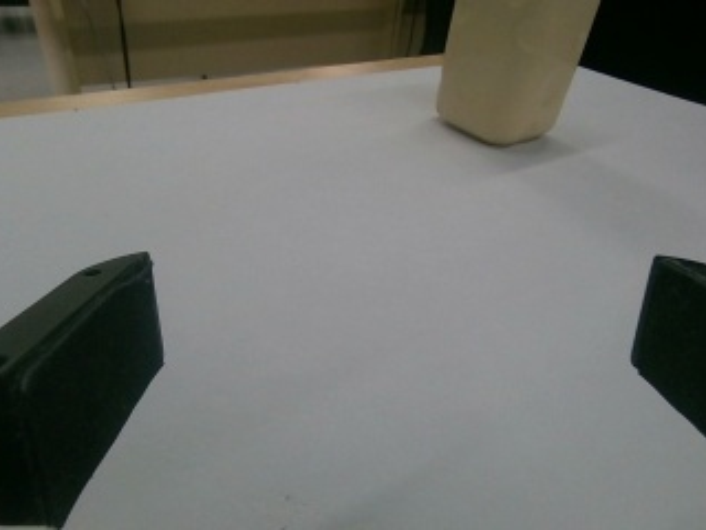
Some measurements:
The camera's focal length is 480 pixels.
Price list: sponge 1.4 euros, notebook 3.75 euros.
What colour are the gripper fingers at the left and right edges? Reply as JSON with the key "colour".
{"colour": "black"}
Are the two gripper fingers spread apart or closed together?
The two gripper fingers are spread apart.
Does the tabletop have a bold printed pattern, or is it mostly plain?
The tabletop is mostly plain, with no bold printed pattern.
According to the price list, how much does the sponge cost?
1.4 euros
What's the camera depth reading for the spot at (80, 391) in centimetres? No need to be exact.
approximately 7 centimetres
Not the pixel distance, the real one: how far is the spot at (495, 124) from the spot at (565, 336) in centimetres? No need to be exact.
approximately 21 centimetres
